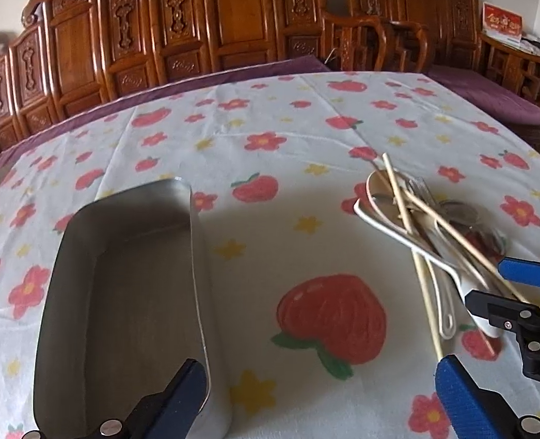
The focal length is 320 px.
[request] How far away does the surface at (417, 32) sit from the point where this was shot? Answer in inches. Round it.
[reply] 29 in.
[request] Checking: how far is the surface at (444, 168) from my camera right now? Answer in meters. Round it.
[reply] 0.35 m.
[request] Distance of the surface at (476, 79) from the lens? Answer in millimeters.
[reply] 1044 mm.
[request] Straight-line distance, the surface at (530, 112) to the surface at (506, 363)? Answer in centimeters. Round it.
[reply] 112 cm.
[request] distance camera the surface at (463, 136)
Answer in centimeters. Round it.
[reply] 42 cm.
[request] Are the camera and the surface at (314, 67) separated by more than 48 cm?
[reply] Yes.
